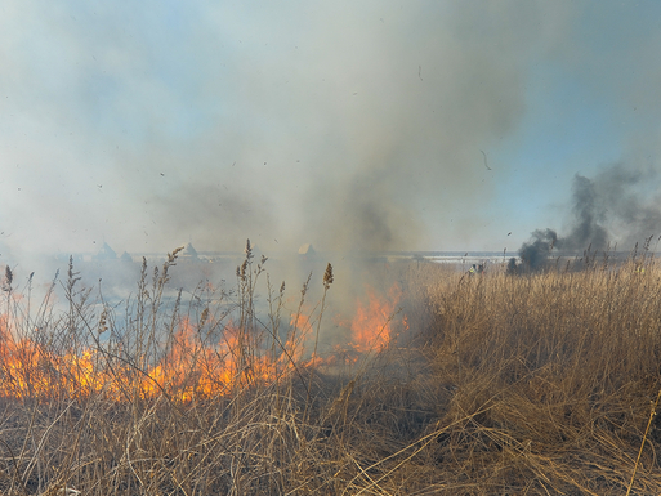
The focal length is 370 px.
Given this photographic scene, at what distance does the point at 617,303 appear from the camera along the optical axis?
5.22 meters

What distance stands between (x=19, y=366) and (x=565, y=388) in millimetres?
5916

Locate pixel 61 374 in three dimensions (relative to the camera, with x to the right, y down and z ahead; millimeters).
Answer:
(-2005, 969, 2889)

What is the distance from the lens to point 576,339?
508 centimetres

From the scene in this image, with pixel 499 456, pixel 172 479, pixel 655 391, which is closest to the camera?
pixel 172 479

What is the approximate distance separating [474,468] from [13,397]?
434cm

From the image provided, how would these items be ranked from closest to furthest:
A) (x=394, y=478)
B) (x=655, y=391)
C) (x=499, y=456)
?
1. (x=394, y=478)
2. (x=499, y=456)
3. (x=655, y=391)

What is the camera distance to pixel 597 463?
3052mm

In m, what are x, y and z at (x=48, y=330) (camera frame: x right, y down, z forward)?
(-3.38, 1.03, 4.68)

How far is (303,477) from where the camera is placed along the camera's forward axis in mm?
2231

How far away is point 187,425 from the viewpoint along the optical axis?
7.89 feet

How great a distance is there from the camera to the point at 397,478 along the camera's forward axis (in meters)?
2.69

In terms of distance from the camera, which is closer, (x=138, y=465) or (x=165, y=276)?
(x=138, y=465)

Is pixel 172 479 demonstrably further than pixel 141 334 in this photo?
No

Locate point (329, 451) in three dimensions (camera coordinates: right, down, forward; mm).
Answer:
(2, 1598, 2827)

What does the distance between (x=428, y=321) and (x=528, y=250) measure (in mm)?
15217

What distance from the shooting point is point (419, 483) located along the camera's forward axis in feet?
8.74

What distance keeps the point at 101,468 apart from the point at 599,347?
18.3 feet

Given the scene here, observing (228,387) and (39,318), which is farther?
(39,318)

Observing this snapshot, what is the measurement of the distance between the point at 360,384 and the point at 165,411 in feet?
7.46

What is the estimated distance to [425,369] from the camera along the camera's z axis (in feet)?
17.6

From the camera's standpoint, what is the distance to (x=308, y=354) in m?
6.69

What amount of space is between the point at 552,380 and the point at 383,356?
7.17ft
